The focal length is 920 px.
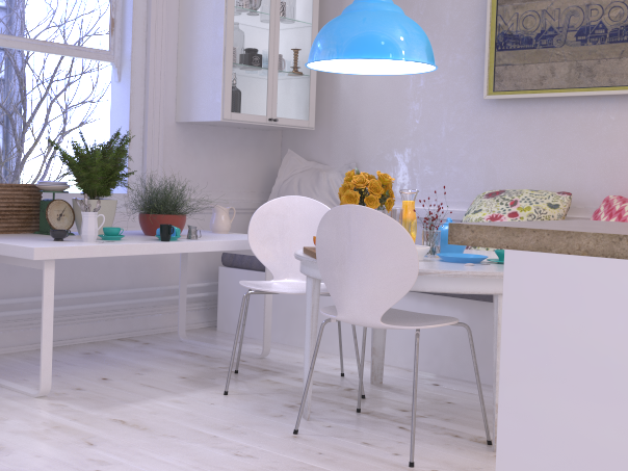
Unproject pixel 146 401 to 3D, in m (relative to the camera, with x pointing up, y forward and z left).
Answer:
(-0.67, 3.73, 0.68)

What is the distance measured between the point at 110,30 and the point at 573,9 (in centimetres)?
252

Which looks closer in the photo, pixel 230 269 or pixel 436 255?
pixel 436 255

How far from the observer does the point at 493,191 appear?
4924 millimetres

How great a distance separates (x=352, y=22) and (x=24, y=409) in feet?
6.59

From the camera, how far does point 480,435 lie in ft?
11.4

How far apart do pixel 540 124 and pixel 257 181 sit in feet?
6.22

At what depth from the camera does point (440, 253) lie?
3845mm

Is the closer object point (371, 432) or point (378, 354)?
point (371, 432)

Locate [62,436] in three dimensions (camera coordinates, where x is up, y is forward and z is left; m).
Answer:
(-0.70, 3.20, 0.87)

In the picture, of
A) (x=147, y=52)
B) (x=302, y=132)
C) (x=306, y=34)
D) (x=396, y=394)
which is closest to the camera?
(x=396, y=394)

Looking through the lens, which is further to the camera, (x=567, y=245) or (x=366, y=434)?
(x=366, y=434)

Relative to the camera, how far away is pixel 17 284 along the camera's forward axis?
15.3ft

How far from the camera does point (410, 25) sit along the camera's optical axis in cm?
377

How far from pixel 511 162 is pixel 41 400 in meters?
2.78

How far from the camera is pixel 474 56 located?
5187mm

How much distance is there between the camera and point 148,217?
446 centimetres

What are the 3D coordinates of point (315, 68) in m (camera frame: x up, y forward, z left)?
(0.74, 4.08, -0.01)

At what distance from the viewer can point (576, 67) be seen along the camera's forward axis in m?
4.74

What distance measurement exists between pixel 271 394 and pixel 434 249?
94cm

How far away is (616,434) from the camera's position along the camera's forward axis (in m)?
1.73

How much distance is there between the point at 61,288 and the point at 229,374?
4.63ft

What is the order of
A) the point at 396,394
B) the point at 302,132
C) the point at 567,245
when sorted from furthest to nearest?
the point at 302,132 → the point at 396,394 → the point at 567,245
